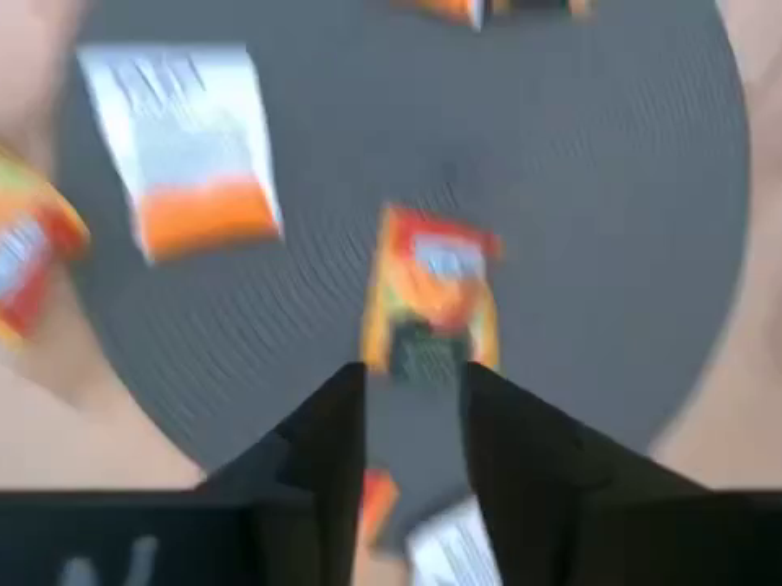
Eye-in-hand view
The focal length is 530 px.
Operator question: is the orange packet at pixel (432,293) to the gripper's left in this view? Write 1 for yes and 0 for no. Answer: 0
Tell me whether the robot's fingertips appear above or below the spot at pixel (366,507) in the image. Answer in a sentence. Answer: The robot's fingertips appear above the spot at pixel (366,507) in the image.
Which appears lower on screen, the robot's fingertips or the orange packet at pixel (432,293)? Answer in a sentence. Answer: In the photo, the robot's fingertips appear lower than the orange packet at pixel (432,293).
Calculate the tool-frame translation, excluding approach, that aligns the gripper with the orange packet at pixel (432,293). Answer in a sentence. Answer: The sideways and vertical offset from the gripper's axis to the orange packet at pixel (432,293) is 0.020 metres right and 0.029 metres down.
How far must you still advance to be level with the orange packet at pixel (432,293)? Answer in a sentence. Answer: Projected onto the approach axis, the distance from the fingertips to the orange packet at pixel (432,293) comes to 0.143 metres.
